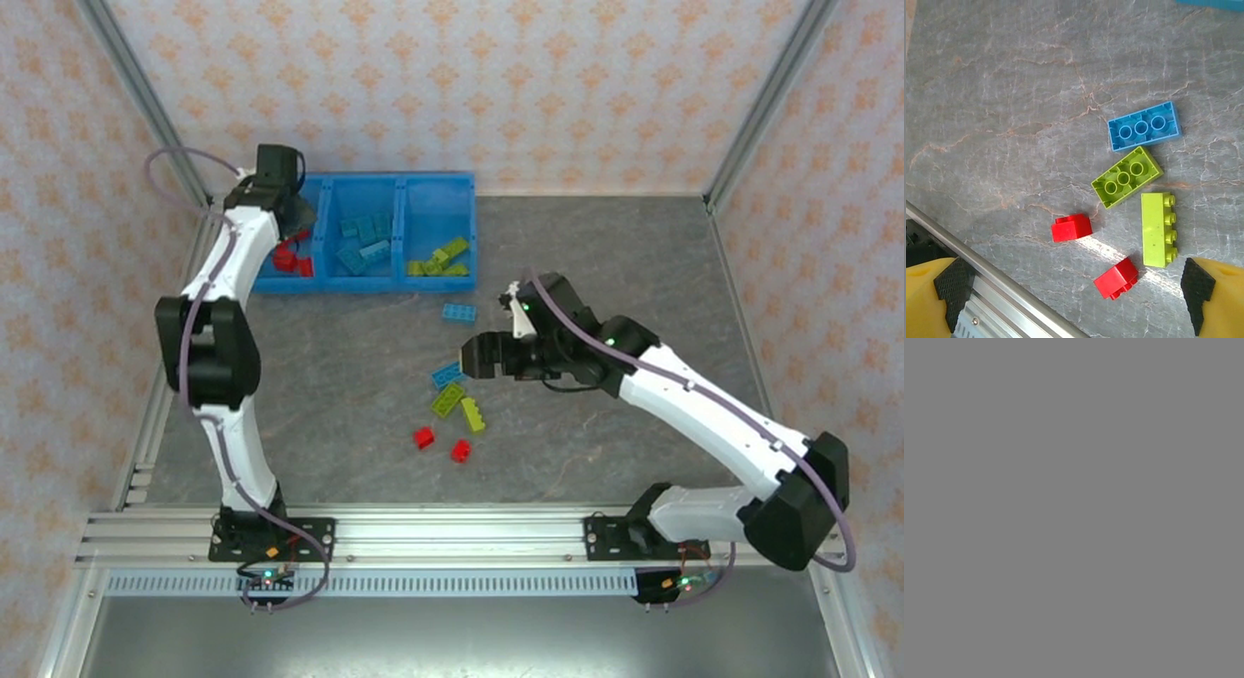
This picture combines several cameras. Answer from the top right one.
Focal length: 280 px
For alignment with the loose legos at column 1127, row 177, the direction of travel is right.
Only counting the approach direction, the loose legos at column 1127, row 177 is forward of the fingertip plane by 0.174 metres.
